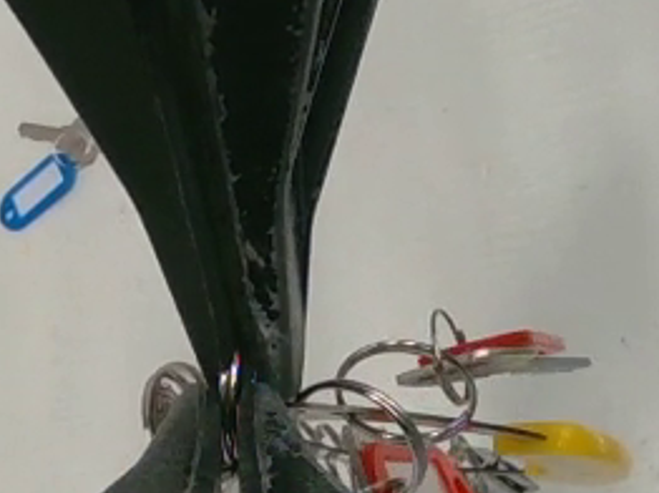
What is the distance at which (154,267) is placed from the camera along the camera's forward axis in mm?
442

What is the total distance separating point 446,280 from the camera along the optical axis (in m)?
0.393

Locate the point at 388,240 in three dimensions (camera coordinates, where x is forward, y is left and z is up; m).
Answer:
(0.406, -0.023, 0.002)

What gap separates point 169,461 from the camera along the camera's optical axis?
10.7 centimetres

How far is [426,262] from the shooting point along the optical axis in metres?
0.398

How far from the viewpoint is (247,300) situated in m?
0.136

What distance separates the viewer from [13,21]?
51.9 cm

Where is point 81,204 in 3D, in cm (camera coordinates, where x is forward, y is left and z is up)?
(46.7, 12.0, 2.0)

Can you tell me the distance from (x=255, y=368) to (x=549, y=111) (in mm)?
280

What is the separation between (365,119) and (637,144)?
11.0 centimetres

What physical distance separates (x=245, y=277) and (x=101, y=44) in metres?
0.038

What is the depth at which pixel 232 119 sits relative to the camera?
0.120 meters

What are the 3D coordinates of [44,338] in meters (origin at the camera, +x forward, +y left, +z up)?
(0.453, 0.134, -0.043)

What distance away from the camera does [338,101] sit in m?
0.160

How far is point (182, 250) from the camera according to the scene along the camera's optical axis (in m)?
0.132
